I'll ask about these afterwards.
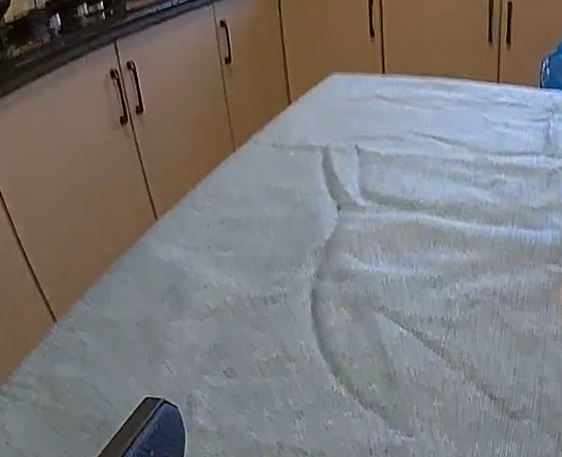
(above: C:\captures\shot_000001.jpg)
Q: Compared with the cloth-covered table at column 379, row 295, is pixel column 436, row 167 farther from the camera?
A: yes
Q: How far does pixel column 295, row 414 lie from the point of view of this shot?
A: 24.5cm
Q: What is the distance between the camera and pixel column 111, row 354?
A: 29.8cm
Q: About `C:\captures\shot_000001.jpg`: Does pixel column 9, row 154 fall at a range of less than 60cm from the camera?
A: no
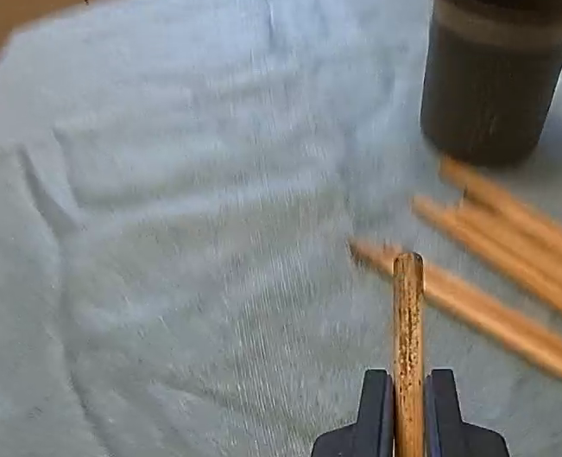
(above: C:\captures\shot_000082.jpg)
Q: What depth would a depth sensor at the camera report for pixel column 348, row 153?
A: 31.3cm
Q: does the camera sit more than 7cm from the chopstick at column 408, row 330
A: yes
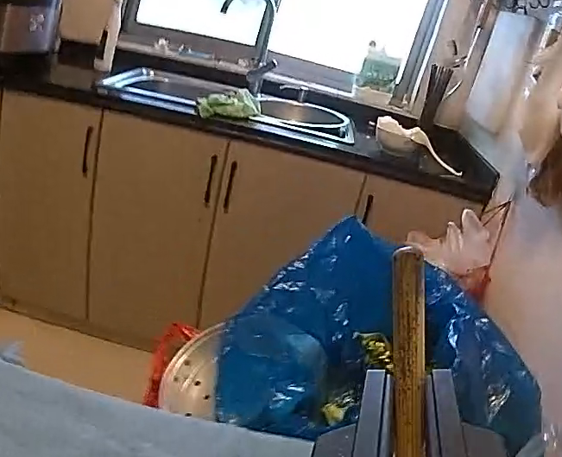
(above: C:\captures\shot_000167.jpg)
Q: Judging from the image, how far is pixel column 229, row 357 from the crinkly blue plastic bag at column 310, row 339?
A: 12.7cm
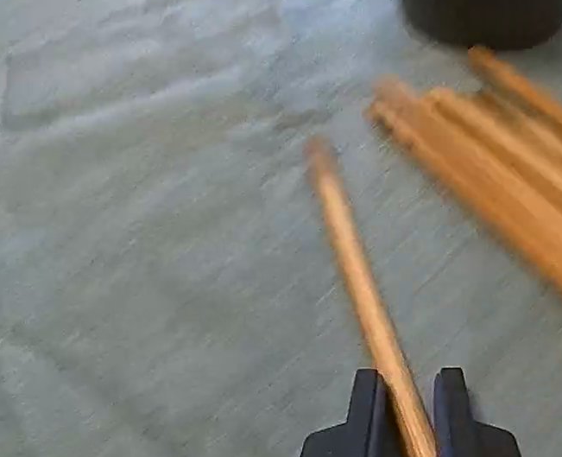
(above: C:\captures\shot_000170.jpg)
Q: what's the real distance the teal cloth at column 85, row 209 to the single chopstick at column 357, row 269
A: 11.4cm
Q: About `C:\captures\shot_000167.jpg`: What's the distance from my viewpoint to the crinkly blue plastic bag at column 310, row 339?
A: 74.4cm
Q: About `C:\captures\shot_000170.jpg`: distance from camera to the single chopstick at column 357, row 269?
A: 14.9cm
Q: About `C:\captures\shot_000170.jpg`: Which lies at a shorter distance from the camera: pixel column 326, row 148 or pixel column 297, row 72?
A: pixel column 326, row 148
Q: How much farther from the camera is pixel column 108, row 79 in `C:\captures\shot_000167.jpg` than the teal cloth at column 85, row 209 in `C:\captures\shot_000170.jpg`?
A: 132.0cm
